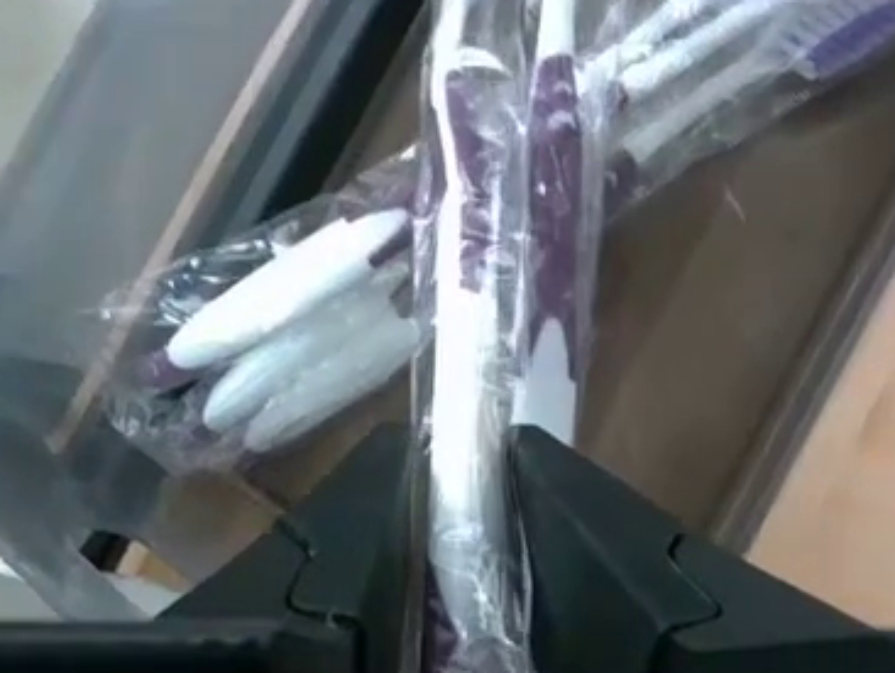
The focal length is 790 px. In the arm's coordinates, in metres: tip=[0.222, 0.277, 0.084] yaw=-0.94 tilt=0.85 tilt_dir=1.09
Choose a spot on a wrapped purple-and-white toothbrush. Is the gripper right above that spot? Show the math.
Wrapped purple-and-white toothbrush: at (468, 307)
Spot straight below the gripper: (467, 473)
Gap right in the picture ≈ 0.005 m
Gap up in the picture ≈ 0.021 m
Picture right, in the arm's axes = (cos(yaw), sin(yaw)) = (cos(-0.94), sin(-0.94)) = (0.590, -0.808)
Picture up, in the arm's axes = (-sin(yaw), cos(yaw)) = (0.808, 0.590)
Move = gap right × picture right + gap up × picture up = 0.005 × (0.590, -0.808) + 0.021 × (0.808, 0.590) = (0.020, 0.008) m
Goal = tip + move = (0.222, 0.277) + (0.020, 0.008) = (0.242, 0.285) m
Distance to move = √(0.020² + 0.008²) = 0.022 m
Lined up (within 0.02 m)? 0.022 ≥ 0.02, so no
